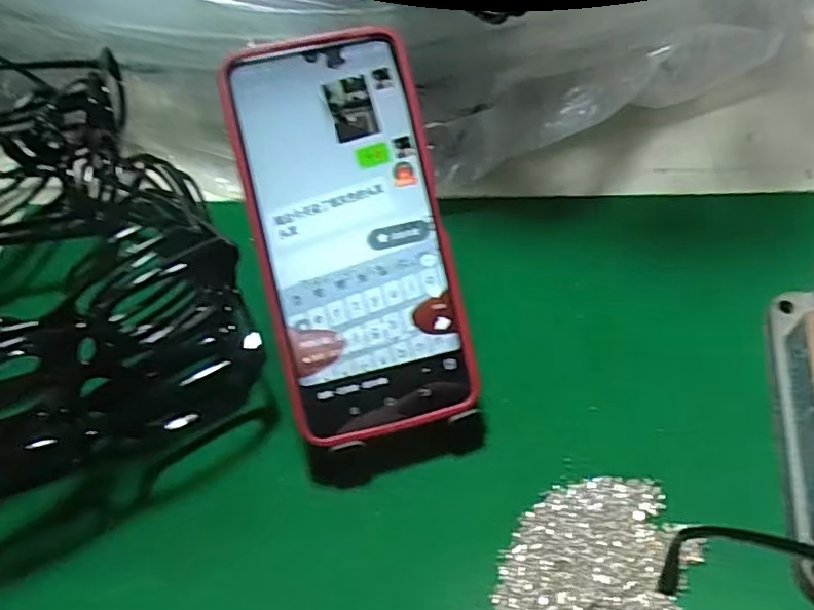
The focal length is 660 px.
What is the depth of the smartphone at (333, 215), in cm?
28.1
